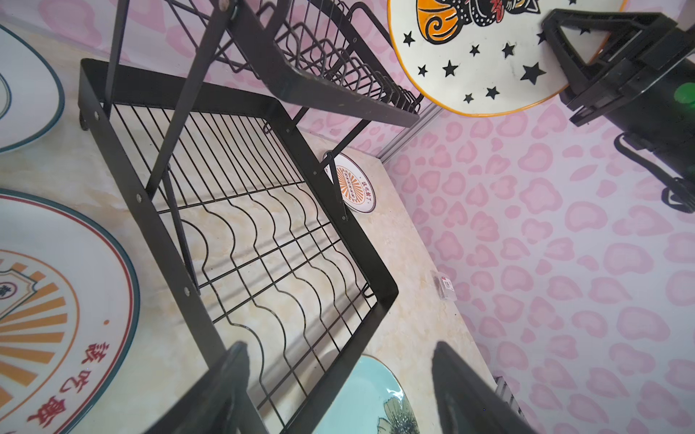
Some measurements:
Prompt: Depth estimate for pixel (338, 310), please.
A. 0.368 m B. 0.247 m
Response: A

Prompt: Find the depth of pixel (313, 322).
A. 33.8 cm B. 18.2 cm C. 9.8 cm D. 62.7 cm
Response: A

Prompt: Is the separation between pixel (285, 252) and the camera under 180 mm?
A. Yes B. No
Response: B

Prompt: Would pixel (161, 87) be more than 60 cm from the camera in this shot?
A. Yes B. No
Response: B

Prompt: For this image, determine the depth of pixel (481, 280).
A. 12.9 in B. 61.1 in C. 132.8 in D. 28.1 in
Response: D

